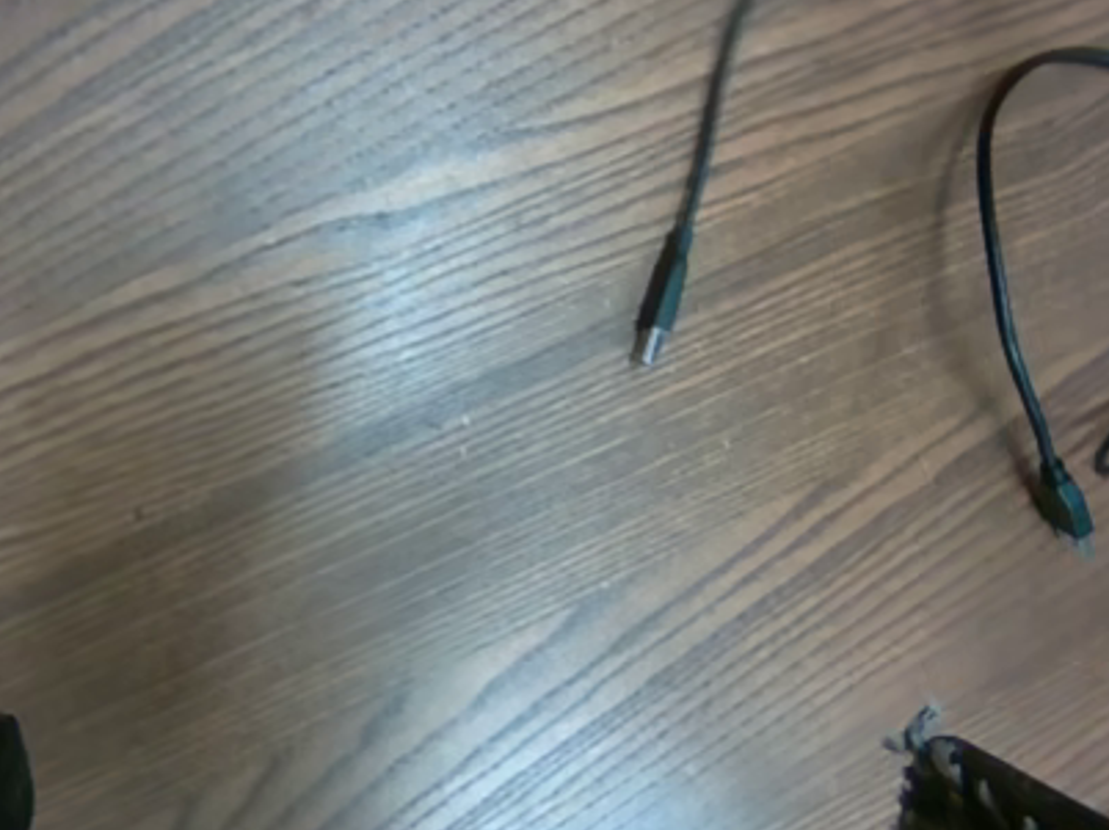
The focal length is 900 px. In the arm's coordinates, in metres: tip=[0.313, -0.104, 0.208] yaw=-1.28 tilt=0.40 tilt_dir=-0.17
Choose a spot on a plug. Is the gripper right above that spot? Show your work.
Plug: at (1063, 505)
Spot straight below the gripper: (358, 489)
Error right in the picture ≈ 0.278 m
Error up in the picture ≈ -0.010 m
Picture right, in the arm's axes = (cos(yaw), sin(yaw)) = (cos(-1.28), sin(-1.28)) = (0.287, -0.958)
Picture up, in the arm's axes = (-sin(yaw), cos(yaw)) = (0.958, 0.287)
Move = error right × picture right + error up × picture up = 0.278 × (0.287, -0.958) + (-0.010) × (0.958, 0.287) = (0.070, -0.269) m
Target = tip + move = (0.313, -0.104) + (0.070, -0.269) = (0.383, -0.373) m
Length of the move = √(0.070² + (-0.269)²) = 0.278 m
Lined up (within 0.02 m)? 0.278 ≥ 0.02, so no
